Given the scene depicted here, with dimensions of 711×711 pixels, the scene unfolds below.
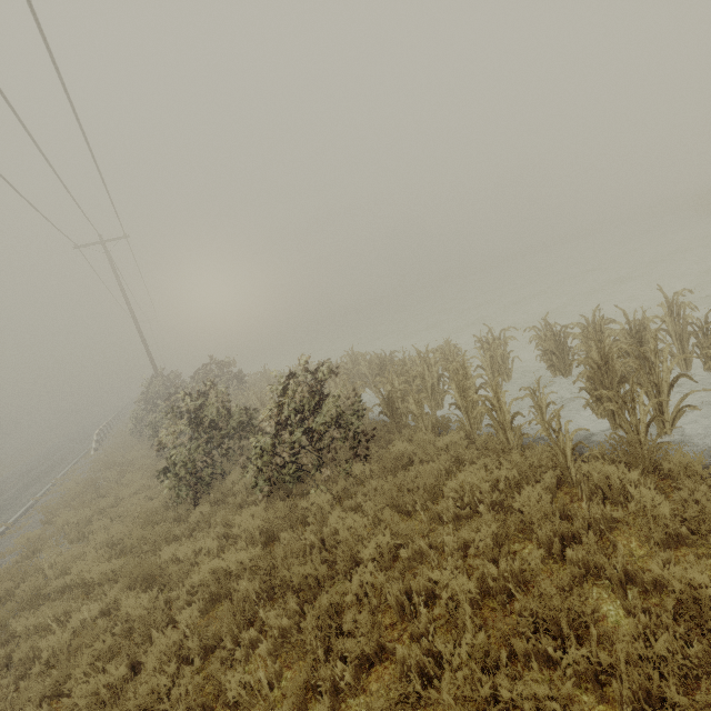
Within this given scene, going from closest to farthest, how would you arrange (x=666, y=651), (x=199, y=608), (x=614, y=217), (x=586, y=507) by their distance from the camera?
1. (x=666, y=651)
2. (x=586, y=507)
3. (x=199, y=608)
4. (x=614, y=217)

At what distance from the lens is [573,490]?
5.31m

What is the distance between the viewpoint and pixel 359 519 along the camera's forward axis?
18.1 ft

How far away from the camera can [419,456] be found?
7.42 metres

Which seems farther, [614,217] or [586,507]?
[614,217]

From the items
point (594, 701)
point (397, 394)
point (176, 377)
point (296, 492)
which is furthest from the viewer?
point (176, 377)

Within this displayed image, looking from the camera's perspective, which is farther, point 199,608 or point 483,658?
point 199,608

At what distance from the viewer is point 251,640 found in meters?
4.61

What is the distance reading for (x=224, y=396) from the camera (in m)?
9.80

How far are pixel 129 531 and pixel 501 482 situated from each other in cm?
923

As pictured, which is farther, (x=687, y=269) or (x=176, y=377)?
(x=176, y=377)

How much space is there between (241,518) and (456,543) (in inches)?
154

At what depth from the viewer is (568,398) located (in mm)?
8477

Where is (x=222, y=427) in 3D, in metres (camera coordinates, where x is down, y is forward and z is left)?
(1.98, 9.80, 3.66)

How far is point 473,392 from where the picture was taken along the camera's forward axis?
7.30 meters

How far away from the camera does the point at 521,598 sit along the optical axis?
3715mm

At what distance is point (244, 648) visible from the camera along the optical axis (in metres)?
4.52

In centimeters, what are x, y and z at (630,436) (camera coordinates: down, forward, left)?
(115, 509, -394)

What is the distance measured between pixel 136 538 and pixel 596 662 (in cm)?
853
